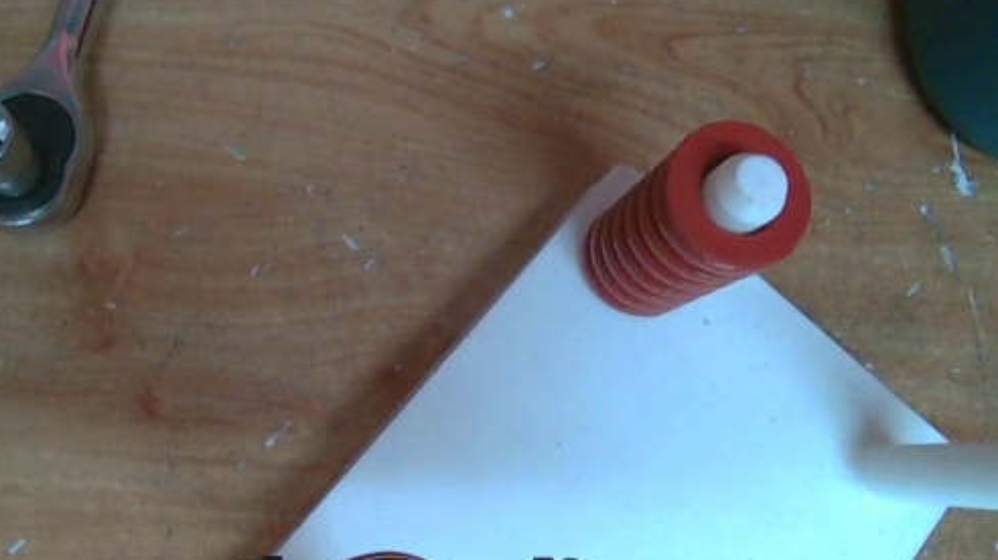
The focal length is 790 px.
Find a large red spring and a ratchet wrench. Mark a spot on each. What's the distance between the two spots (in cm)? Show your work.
Large red spring: at (668, 242), depth: about 15.4 cm
Ratchet wrench: at (19, 141), depth: about 17.1 cm
Gap across the image: about 13.7 cm
Depth gap = 17.1 - 15.4 = 1.7 cm
Distance = sqrt(gap across the image^2 + depth gap^2) = sqrt(13.7^2 + 1.7^2) = 13.8 cm
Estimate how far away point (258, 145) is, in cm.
21.0
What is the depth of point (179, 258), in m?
0.20
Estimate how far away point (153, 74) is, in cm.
21.0
